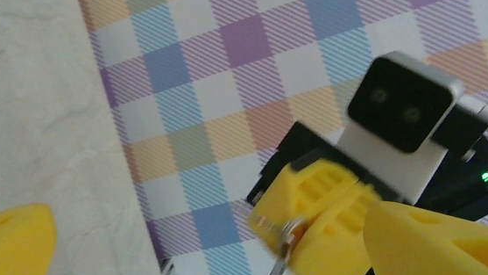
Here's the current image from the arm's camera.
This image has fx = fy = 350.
* **the key at (281, 247) camera distance (centimetres):** 13
* **the key at (281, 247) lateral position vs fingertips (centimetres; positive means left):** -3
* **Cam view up-or-down from the gripper axis for the key at (281, 247):** down
